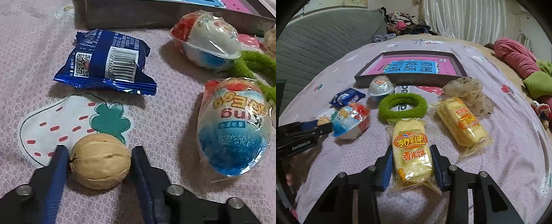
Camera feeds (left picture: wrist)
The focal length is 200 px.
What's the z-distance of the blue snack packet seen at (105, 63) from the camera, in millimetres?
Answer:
~137 mm
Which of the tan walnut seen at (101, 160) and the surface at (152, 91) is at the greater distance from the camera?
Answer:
the surface at (152, 91)
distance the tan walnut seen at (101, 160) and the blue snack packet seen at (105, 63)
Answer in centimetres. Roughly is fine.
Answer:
~7 cm
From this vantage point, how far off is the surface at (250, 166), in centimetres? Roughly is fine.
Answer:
~11 cm
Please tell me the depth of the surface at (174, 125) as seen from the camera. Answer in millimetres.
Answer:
~145 mm
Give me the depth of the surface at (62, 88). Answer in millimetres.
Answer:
~142 mm
